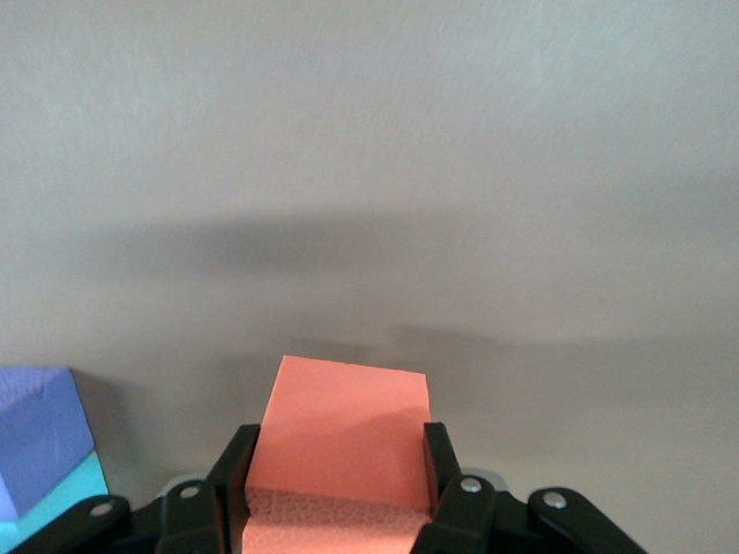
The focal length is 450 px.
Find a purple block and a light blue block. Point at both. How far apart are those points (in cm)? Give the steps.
Purple block: pixel (44, 432), depth ≈ 25.5 cm
Light blue block: pixel (86, 481), depth ≈ 28.2 cm
Offset in the image plane ≈ 4.2 cm
Depth offset = 28.2 - 25.5 = 2.7 cm
Distance = √(offset in the image plane² + depth offset²) = √(4.2² + 2.7²) = 5.0 cm
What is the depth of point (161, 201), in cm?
23.5
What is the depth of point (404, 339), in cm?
24.3
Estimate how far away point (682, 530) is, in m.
0.26
